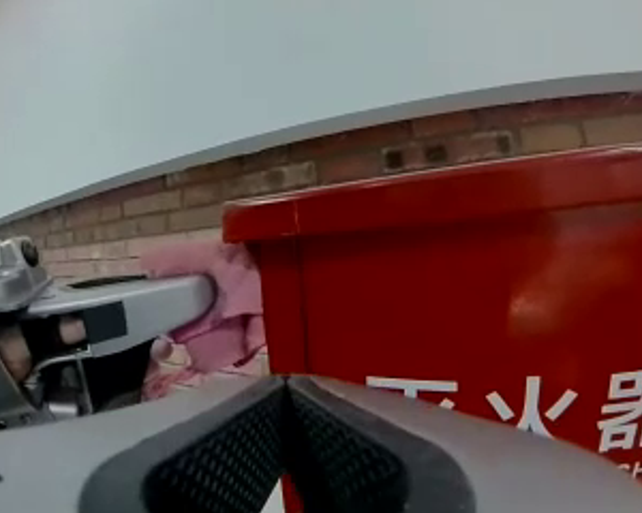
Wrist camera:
pixel (174, 197) distance from lens = 75.0 cm.
camera-nearest of pixel (266, 462) and pixel (347, 152) = Pixel (266, 462).
est. distance pixel (266, 462) to pixel (174, 197) = 76.9 cm.
pixel (420, 353) z distance from camera = 15.8 cm.
sensor-to-pixel (52, 60) distance = 70.7 cm.
pixel (497, 413) distance to camera = 14.5 cm.
